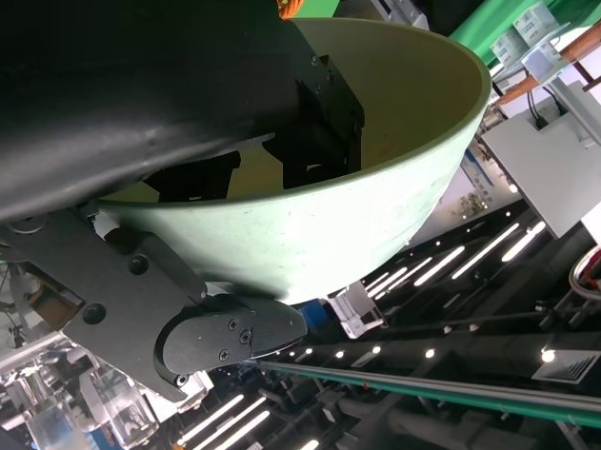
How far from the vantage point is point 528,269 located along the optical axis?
4.692 metres

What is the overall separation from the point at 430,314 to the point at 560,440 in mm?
2836

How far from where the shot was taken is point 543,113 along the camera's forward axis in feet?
3.674

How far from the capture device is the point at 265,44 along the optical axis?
93mm

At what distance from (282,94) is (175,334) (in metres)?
0.068

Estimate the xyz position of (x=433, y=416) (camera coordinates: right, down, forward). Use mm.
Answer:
(1423, 2044, 3929)

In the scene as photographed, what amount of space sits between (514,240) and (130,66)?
603.4 centimetres

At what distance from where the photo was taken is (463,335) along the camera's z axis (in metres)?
4.527

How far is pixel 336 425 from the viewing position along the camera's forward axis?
5112 mm

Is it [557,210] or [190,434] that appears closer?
[557,210]

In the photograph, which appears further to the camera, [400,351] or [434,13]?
[400,351]

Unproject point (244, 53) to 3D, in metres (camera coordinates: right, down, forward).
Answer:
(-0.013, -0.040, 0.088)

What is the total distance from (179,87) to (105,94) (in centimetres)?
1.5

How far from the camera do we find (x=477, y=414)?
3.462m

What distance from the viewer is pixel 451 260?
5.708 m

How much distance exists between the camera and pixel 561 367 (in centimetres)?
326.2

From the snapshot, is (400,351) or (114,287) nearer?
(114,287)

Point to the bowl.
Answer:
[310,215]
